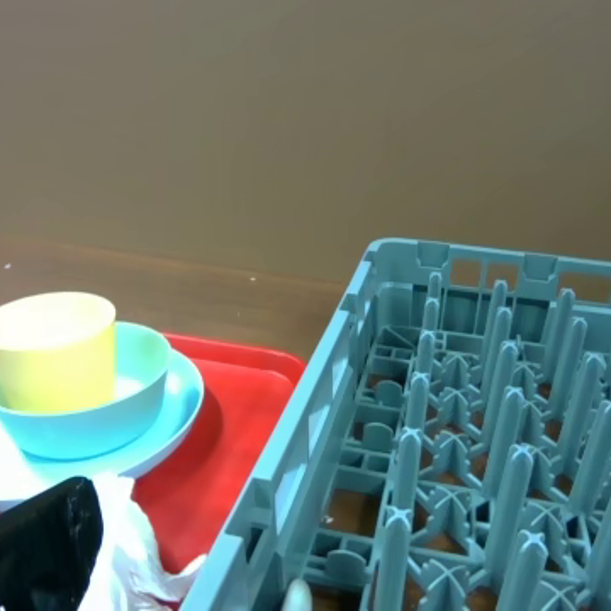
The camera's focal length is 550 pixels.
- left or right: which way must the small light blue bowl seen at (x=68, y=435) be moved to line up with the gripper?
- right
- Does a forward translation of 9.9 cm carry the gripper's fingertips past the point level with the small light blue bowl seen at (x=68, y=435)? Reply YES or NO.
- NO
